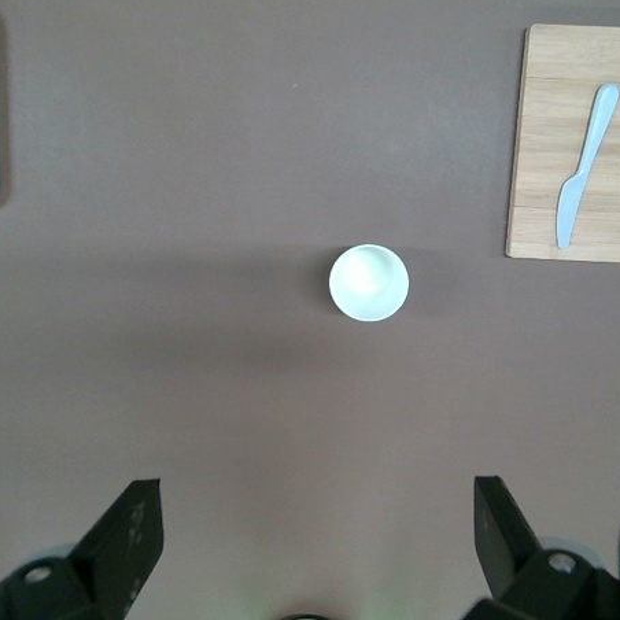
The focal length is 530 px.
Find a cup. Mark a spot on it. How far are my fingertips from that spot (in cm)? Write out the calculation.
Where the fingertips would meet: at (318, 486), depth ≈ 16.4 cm
Cup: at (369, 276), depth ≈ 57.5 cm
Forward = object depth − fingertip depth = 57.5 − 16.4 = 41.1 cm
Right of the fingertips ≈ 2.9 cm
Down from the fingertips ≈ -7.8 cm
Total distance = √(forward² + right² + down²) = √(41.1² + 2.9² + (-7.8)²) = 41.9 cm
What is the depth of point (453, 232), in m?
0.59
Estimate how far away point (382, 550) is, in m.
0.66
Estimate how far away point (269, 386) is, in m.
0.62
